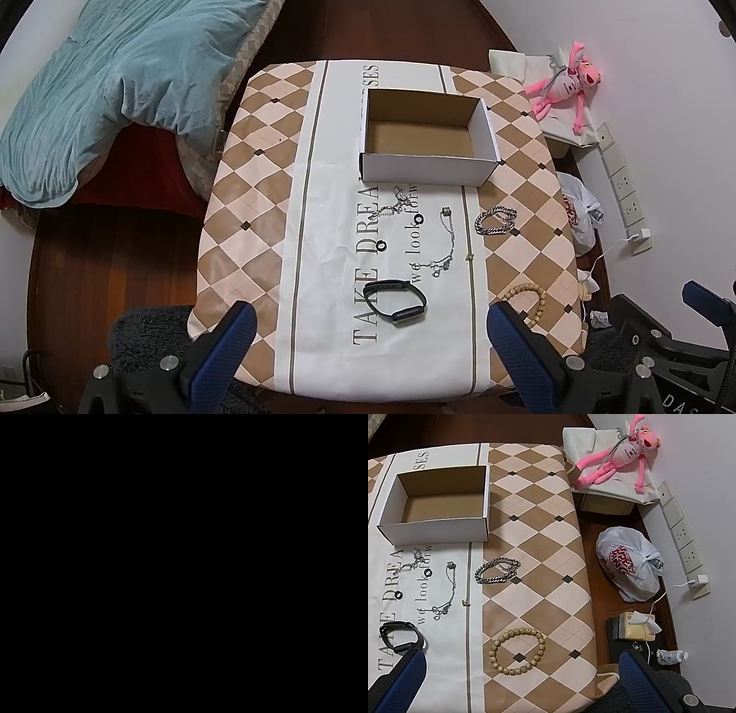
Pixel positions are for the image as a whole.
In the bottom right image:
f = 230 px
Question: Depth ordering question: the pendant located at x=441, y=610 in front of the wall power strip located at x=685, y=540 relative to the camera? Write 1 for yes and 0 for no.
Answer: 1

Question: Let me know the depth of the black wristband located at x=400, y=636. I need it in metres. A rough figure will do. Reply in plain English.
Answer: From the viewpoint of this photo, the black wristband located at x=400, y=636 is 0.29 metres away.

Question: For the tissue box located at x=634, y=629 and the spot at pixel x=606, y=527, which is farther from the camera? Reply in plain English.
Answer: From the camera's viewpoint, the farther of the tissue box located at x=634, y=629 and the spot at pixel x=606, y=527 is the spot at pixel x=606, y=527.

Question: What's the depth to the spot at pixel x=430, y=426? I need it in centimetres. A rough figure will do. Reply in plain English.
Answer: The spot at pixel x=430, y=426 lies at roughly 116 centimetres from the camera.

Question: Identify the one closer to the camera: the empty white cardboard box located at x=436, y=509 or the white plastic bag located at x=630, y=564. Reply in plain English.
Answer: In the comparison between the empty white cardboard box located at x=436, y=509 and the white plastic bag located at x=630, y=564, the closer to the camera is the empty white cardboard box.

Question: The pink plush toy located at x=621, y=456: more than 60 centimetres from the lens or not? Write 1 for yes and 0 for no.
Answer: 1

